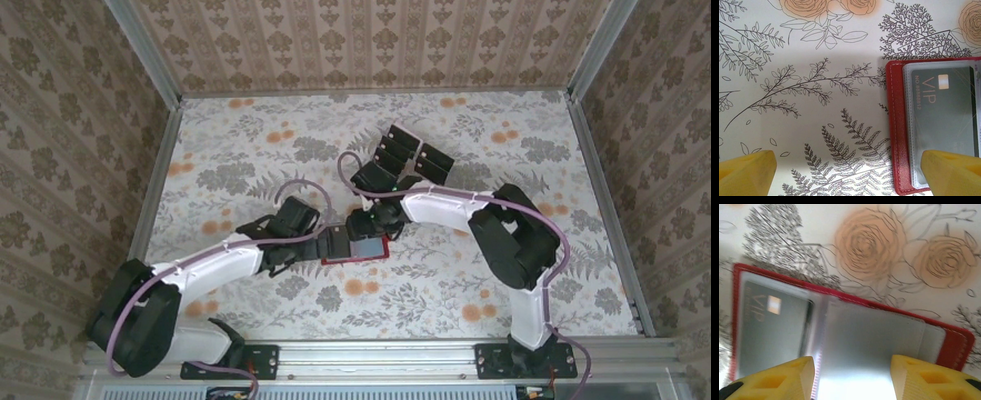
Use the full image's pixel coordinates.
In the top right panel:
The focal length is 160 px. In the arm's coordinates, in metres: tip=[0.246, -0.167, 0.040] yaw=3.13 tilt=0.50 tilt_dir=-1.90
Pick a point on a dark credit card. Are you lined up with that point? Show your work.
Dark credit card: at (948, 110)
Going straight down, the gripper lands at: (847, 144)
Error right in the picture ≈ 0.077 m
Error up in the picture ≈ 0.024 m
Picture right, in the arm's axes = (cos(yaw), sin(yaw)) = (cos(3.13), sin(3.13)) = (-1.000, 0.012)
Picture up, in the arm's axes = (-sin(yaw), cos(yaw)) = (-0.012, -1.000)
Move = error right * picture right + error up * picture up = 0.077 * (-1.000, 0.012) + 0.024 * (-0.012, -1.000) = (-0.077, -0.023) m
New position = tip + move = (0.246, -0.167) + (-0.077, -0.023) = (0.169, -0.190) m
Length of the move = sqrt((-0.077)^2 + (-0.023)^2) = 0.080 m
Lined up (within 0.02 m)? 0.080 >= 0.02, so no
